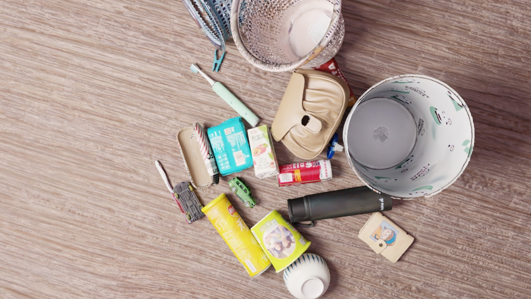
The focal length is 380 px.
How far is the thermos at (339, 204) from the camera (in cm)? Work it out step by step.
Opposite edges: (289, 217), (390, 196)
Real span across the view ≈ 25.3 cm
Span in pixels = √((390 - 289)² + (217 - 196)²) = 103 px
Depth = focal length × real span / span in pixels = 380 × 25.3 / 103 = 93.3 cm
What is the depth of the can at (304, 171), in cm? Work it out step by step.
Opposite edges: (277, 176), (331, 169)
Real span across the view ≈ 13.3 cm
Span in pixels = √((331 - 277)² + (176 - 169)²) = 54 px
Depth = focal length × real span / span in pixels = 380 × 13.3 / 54 = 93.6 cm
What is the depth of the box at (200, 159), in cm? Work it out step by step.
Opposite edges: (187, 127), (208, 187)
Real span across the view ≈ 15.9 cm
Span in pixels = √((208 - 187)² + (187 - 127)²) = 64 px
Depth = focal length × real span / span in pixels = 380 × 15.9 / 64 = 94.4 cm
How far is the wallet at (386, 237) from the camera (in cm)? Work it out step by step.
Opposite edges: (365, 222), (405, 251)
Real span across the view ≈ 12.2 cm
Span in pixels = √((405 - 365)² + (251 - 222)²) = 49 px
Depth = focal length × real span / span in pixels = 380 × 12.2 / 49 = 94.6 cm
